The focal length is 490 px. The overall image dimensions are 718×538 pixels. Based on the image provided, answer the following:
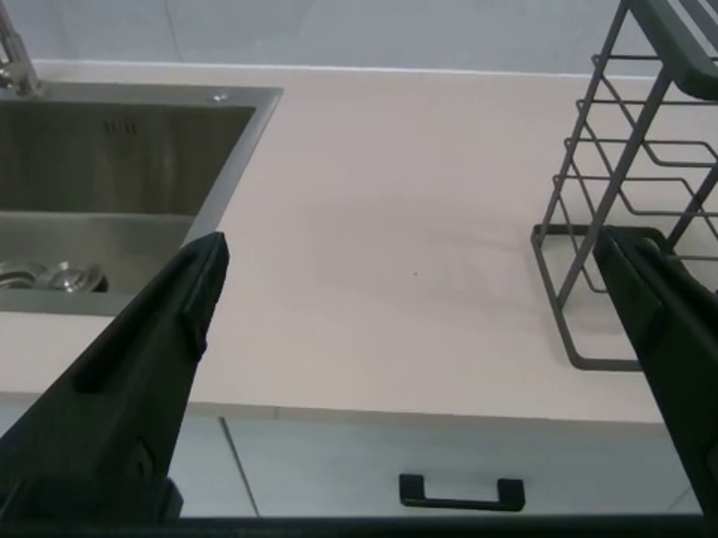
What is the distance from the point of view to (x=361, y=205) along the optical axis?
1.499 ft

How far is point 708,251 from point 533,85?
369mm

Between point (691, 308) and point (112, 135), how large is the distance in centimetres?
69.1

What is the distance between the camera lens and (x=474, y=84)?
26.88 inches

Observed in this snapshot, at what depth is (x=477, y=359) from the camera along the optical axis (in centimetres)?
32.3

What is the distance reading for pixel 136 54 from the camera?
2.370ft

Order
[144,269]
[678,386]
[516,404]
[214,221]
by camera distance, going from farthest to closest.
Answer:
[144,269]
[214,221]
[516,404]
[678,386]

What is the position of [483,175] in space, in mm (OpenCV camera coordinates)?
(128, -95, 499)

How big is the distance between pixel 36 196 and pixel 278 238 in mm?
467

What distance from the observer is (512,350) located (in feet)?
1.078

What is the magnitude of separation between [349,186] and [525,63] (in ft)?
1.325

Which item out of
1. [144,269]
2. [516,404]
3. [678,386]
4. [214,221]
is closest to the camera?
[678,386]

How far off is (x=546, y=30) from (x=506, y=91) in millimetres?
117

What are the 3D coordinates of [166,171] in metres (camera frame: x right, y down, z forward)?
(-0.253, -0.129, 0.661)

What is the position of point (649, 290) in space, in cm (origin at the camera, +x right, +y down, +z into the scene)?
(6.3, 0.5, 10.3)

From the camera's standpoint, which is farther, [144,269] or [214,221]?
[144,269]

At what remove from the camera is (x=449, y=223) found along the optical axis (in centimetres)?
43.7

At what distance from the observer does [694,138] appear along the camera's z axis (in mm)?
565

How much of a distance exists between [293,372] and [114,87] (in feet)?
1.740

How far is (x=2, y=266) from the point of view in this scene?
62.4 cm

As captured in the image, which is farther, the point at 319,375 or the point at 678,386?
the point at 319,375

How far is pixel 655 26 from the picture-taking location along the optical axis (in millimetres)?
238
